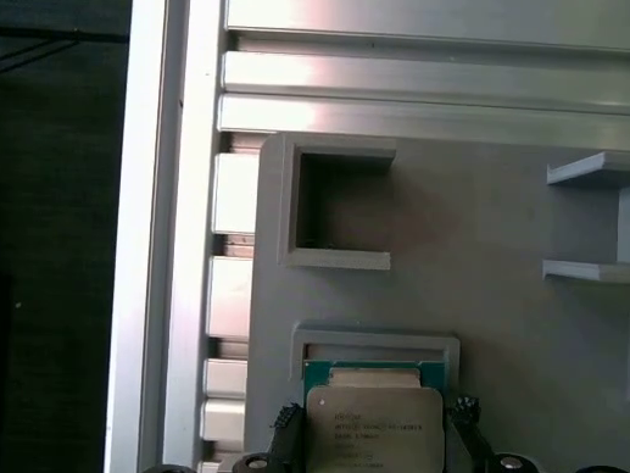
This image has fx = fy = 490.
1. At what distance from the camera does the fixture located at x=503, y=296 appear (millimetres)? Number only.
175
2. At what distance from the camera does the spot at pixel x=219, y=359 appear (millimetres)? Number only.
191
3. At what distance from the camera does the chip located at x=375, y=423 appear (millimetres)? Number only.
150
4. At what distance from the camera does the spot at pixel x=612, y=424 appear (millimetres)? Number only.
173
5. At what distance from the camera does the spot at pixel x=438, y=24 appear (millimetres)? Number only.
183
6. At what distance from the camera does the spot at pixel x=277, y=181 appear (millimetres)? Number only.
182
